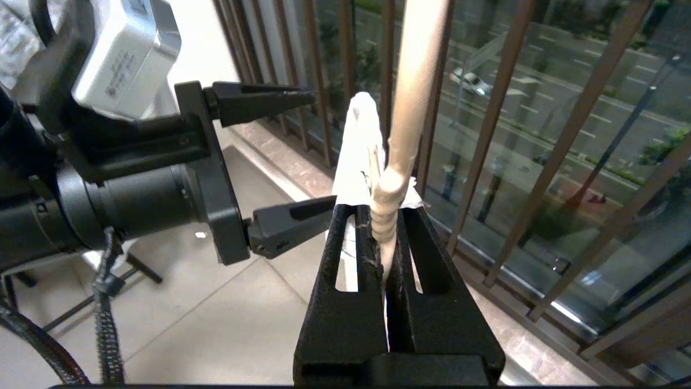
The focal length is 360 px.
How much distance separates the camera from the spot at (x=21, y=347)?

132.6 cm.

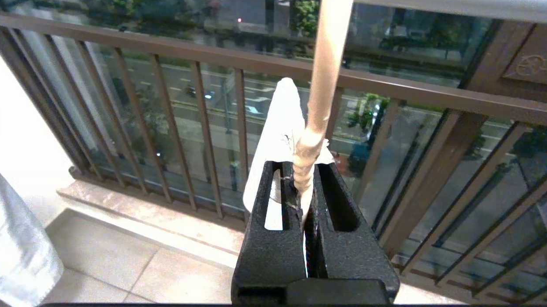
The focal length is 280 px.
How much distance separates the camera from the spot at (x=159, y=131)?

104.6 cm.

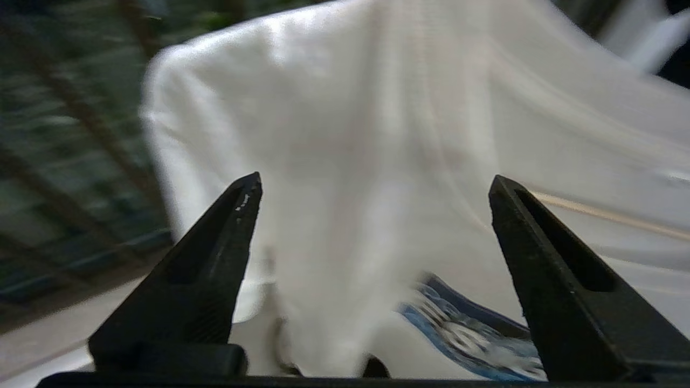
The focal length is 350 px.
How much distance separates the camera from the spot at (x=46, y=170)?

60.3 cm.

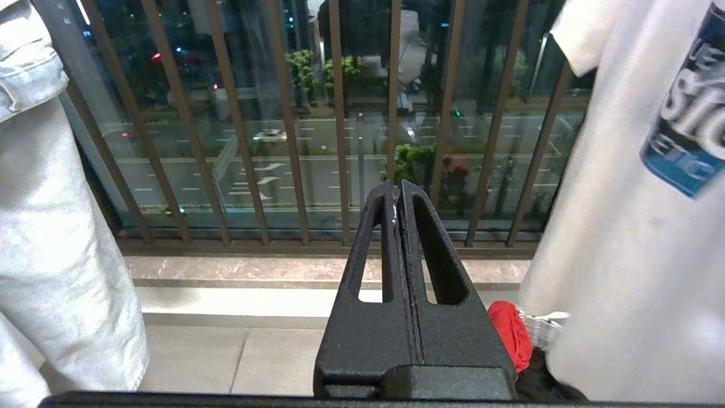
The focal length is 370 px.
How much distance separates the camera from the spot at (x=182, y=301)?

131.5 cm.

